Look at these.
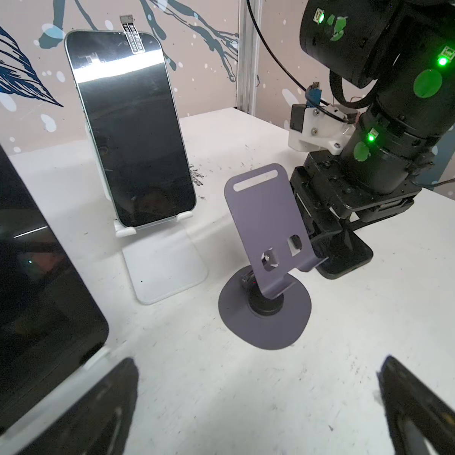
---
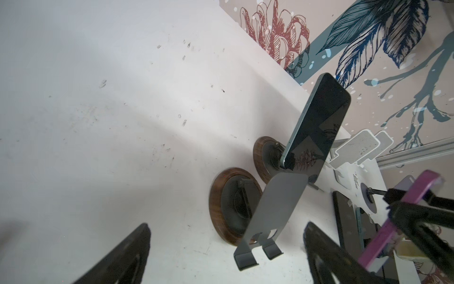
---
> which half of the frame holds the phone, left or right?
right
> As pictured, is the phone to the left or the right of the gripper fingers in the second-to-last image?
left
